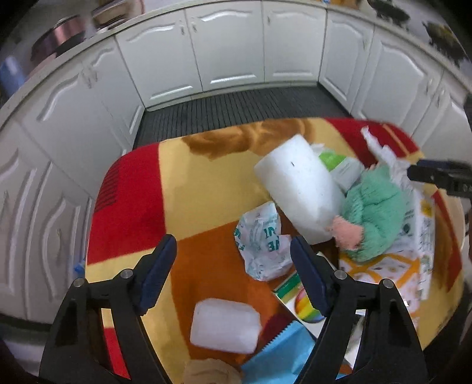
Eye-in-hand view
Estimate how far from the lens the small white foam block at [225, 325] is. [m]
The small white foam block at [225, 325] sits about 0.085 meters away.
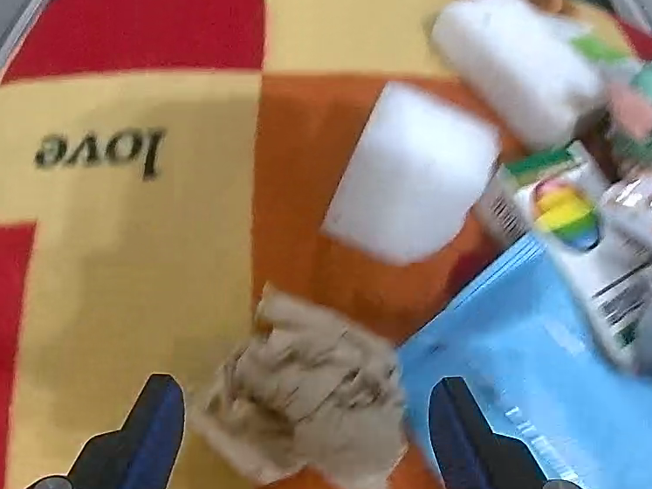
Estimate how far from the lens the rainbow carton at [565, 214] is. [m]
The rainbow carton at [565, 214] sits about 0.184 meters away.
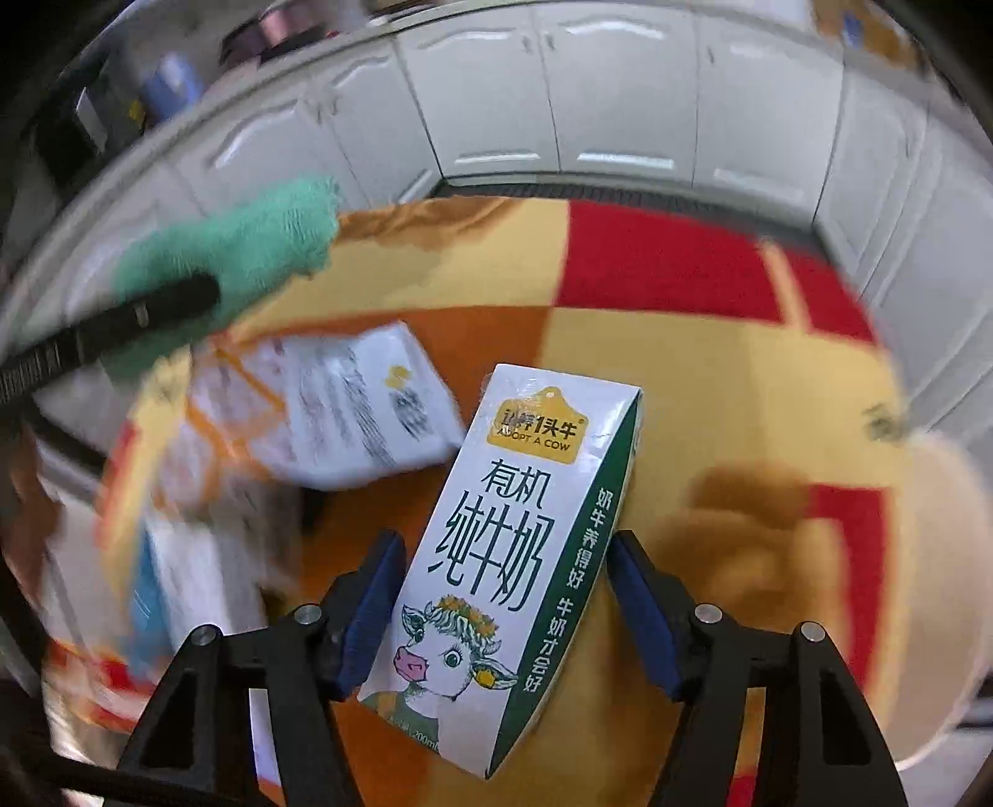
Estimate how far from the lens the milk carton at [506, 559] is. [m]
The milk carton at [506, 559] sits about 0.092 meters away.
